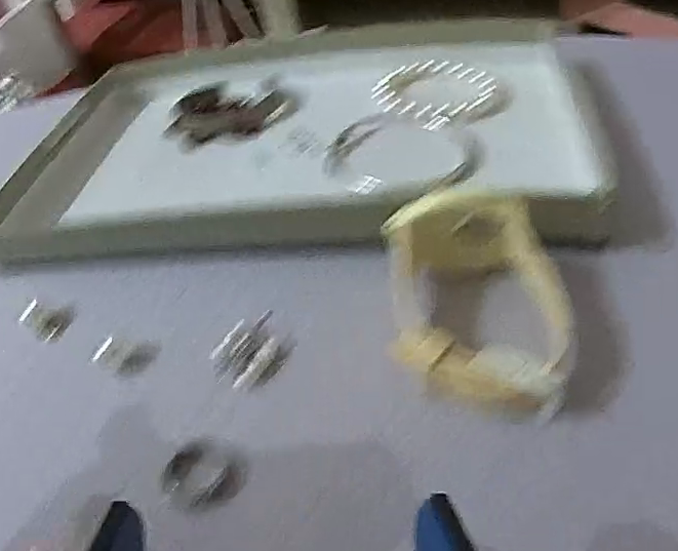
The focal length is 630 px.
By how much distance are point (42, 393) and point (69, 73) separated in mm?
605

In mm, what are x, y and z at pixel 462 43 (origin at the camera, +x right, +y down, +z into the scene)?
(78, -146, 374)

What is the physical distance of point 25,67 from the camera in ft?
2.165

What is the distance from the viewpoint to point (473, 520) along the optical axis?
16.4cm

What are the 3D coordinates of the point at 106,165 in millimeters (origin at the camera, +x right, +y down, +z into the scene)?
(-137, -68, 357)

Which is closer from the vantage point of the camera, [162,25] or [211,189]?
[211,189]

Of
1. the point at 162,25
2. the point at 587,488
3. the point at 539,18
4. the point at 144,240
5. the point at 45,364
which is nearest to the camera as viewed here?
the point at 587,488

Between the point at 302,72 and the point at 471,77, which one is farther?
the point at 302,72

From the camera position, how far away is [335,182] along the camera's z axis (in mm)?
298

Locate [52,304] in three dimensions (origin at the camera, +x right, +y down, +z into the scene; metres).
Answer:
(-0.130, 0.011, 0.267)

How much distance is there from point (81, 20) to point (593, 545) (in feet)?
2.991

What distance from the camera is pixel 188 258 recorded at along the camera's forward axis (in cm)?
27.3

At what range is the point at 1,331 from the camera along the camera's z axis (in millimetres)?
259

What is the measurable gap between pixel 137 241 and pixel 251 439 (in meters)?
0.116

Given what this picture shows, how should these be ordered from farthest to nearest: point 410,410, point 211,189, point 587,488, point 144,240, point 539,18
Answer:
point 539,18 → point 211,189 → point 144,240 → point 410,410 → point 587,488

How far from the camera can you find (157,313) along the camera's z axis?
25.0cm

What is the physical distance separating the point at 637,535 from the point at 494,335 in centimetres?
8.6

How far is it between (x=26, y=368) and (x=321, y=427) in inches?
5.20

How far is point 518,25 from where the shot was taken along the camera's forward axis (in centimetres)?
36.1

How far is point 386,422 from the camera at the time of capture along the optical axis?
0.638 ft

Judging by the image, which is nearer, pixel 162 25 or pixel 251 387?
pixel 251 387

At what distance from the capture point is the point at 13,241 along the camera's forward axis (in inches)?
10.98

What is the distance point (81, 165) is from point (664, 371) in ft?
1.077
